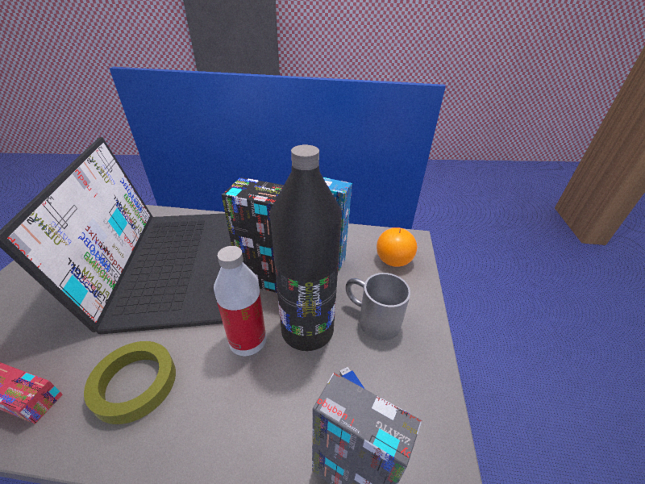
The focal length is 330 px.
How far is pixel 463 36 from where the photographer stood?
7.800ft

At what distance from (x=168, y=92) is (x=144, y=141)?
18.9cm

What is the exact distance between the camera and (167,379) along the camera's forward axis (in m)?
0.446

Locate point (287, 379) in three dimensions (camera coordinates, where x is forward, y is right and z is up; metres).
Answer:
(0.474, -0.051, -0.200)

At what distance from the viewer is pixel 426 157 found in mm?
905

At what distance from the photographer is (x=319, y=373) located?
483 millimetres

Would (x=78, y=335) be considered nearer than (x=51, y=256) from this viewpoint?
No

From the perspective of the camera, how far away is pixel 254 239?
53.5cm

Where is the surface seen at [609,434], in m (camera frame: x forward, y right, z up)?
(1.183, 1.044, -0.699)

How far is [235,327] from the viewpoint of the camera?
0.457 metres

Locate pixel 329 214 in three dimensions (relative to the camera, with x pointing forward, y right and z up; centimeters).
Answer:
(37.2, 0.8, 3.2)

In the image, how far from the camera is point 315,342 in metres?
0.500

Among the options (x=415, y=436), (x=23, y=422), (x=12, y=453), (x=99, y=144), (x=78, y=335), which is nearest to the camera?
(x=415, y=436)

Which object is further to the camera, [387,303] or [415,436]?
[387,303]

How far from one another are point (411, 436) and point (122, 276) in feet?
1.877

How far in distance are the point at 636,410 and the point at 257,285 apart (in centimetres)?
163.7

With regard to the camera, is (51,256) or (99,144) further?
(99,144)

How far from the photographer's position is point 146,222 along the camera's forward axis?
731mm

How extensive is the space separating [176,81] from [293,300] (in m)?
0.746

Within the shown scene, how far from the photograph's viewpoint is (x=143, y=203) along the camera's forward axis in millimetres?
735

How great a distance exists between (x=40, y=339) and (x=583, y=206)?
264.4 cm

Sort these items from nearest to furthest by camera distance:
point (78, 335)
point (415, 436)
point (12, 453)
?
1. point (415, 436)
2. point (12, 453)
3. point (78, 335)

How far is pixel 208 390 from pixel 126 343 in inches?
6.55
